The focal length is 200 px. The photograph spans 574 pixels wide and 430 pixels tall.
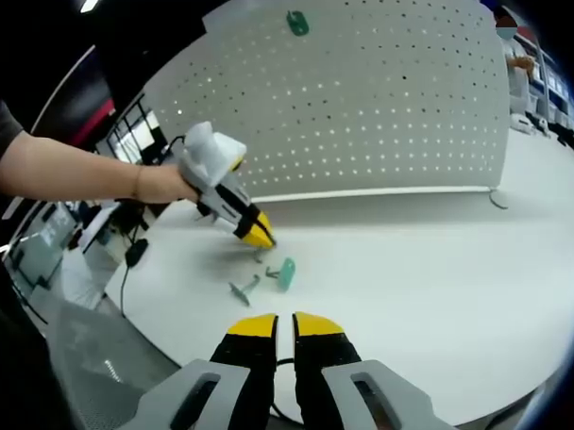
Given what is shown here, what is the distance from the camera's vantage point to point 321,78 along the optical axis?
0.796ft

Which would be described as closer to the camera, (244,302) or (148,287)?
(244,302)

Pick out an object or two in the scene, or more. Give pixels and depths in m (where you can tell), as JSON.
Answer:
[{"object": "pegboard", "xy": [376, 100], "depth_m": 0.240}, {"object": "green hook", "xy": [297, 23]}, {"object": "cable", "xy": [130, 256]}, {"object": "person", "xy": [513, 43]}, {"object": "chair", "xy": [83, 364]}]

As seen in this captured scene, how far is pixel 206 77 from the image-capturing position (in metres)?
0.278

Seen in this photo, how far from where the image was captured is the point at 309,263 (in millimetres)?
274

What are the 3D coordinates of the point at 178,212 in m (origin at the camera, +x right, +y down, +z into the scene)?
(-0.336, -0.009, 0.559)

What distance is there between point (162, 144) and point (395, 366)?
3.070 metres

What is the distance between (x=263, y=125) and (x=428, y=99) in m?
0.277

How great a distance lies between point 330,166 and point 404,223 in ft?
0.519

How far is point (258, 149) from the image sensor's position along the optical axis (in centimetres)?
35.9

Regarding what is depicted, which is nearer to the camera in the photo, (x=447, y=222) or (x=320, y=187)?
(x=447, y=222)

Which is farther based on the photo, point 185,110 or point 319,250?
point 185,110

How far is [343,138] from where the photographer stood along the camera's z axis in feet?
0.982

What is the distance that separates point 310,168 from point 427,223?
0.224m

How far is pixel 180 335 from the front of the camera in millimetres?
227

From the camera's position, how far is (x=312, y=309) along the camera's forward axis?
8.58 inches

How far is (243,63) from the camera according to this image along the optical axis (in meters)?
0.250

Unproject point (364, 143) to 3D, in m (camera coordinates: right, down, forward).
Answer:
(0.126, -0.116, 0.293)
